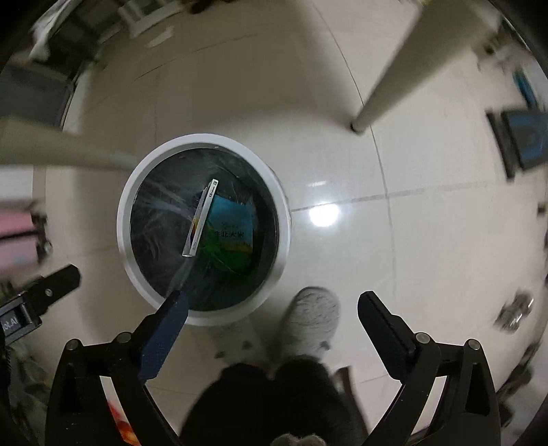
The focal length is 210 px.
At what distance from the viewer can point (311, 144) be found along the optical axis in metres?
0.461

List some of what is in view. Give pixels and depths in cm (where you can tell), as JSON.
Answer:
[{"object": "wrapper", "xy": [229, 240]}, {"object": "box", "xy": [200, 223], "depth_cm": 35.0}, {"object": "grey slipper", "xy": [313, 319], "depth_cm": 44.1}]

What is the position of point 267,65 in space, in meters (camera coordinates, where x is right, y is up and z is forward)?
(-0.013, 0.458, 0.442)

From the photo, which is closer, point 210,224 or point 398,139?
point 210,224

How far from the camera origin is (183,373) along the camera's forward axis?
0.542 metres

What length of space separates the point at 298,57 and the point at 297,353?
76.3cm

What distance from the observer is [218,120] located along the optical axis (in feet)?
1.538

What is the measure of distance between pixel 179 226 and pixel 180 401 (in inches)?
27.65

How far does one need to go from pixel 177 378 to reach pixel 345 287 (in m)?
0.625

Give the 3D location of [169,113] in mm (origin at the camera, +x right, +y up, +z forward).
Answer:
(-290, 337, 477)

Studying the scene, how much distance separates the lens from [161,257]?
32.6cm

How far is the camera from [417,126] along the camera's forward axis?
0.434 meters

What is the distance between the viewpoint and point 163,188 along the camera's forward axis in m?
0.315

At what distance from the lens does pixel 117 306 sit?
21.59 inches

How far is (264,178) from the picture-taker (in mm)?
206

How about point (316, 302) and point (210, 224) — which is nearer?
point (210, 224)

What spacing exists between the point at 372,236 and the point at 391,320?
0.437m

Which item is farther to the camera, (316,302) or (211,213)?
(316,302)
